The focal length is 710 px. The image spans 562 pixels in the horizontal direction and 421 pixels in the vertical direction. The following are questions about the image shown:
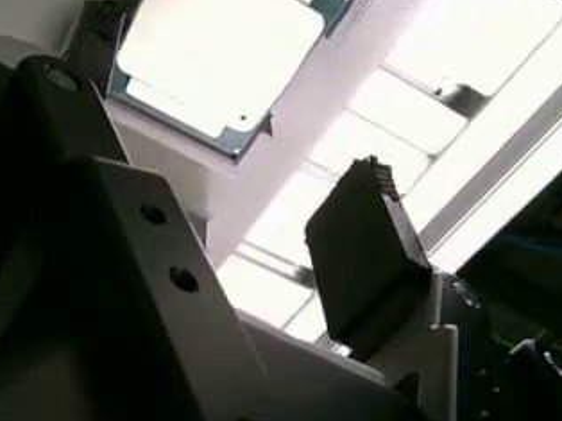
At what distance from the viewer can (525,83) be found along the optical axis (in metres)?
0.217

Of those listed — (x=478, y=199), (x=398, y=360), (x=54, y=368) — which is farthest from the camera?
(x=478, y=199)

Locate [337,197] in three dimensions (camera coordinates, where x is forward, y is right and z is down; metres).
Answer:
(0.158, 0.012, -0.003)

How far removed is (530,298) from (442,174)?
1203 millimetres

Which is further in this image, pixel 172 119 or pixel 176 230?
pixel 172 119

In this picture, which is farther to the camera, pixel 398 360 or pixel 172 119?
pixel 172 119

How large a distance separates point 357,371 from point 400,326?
0.028 metres

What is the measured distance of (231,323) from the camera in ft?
0.268

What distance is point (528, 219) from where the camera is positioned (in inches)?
49.45

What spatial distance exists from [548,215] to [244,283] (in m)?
1.096

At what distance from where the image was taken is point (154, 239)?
86 mm

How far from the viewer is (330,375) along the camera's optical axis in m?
0.095

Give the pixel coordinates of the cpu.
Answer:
(221, 38)

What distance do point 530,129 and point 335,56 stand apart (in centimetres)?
6.9

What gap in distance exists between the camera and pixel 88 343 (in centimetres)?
7.8

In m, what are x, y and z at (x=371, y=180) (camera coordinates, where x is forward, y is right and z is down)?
(0.152, 0.018, -0.006)

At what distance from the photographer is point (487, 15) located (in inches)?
8.02

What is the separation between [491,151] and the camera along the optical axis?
0.230 m
